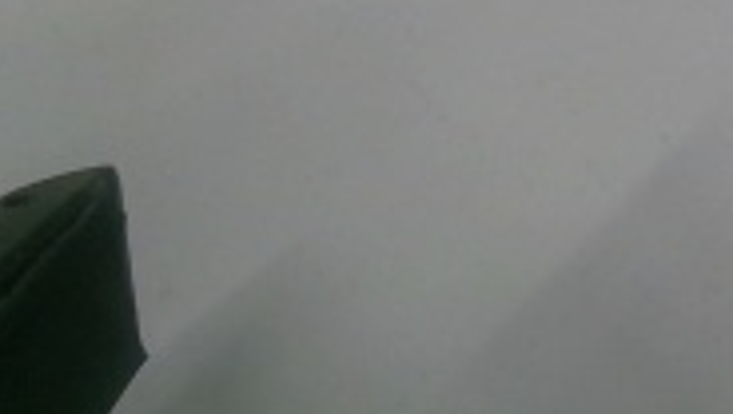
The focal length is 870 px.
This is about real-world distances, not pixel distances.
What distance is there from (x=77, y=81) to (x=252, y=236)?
4.0 cm

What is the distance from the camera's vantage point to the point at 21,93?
0.14 meters

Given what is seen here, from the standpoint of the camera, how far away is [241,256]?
0.13 meters

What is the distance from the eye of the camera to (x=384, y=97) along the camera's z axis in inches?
5.50

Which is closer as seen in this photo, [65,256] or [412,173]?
[65,256]

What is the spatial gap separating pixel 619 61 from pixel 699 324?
0.05 metres

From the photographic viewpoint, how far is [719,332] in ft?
0.41

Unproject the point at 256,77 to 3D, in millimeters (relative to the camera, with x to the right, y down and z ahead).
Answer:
(-17, -21, 141)

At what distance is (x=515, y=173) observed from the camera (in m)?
0.13

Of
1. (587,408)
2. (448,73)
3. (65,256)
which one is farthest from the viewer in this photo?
(448,73)

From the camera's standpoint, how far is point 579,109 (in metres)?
0.14

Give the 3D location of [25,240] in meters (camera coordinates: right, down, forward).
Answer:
(-0.029, 0.003, 0.078)

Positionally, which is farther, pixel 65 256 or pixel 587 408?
pixel 587 408

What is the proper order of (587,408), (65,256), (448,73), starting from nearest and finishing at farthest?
(65,256) < (587,408) < (448,73)

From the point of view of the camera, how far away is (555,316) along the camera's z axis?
0.411 ft

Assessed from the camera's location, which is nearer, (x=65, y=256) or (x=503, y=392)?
(x=65, y=256)

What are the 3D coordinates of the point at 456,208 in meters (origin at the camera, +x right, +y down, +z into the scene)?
(0.014, 0.000, 0.132)

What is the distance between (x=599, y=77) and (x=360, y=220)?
0.05 m

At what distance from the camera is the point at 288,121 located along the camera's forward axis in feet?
0.45

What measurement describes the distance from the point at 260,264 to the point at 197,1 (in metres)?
0.05

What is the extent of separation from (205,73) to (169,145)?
0.01m

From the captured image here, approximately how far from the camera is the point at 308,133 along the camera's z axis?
13.7 cm
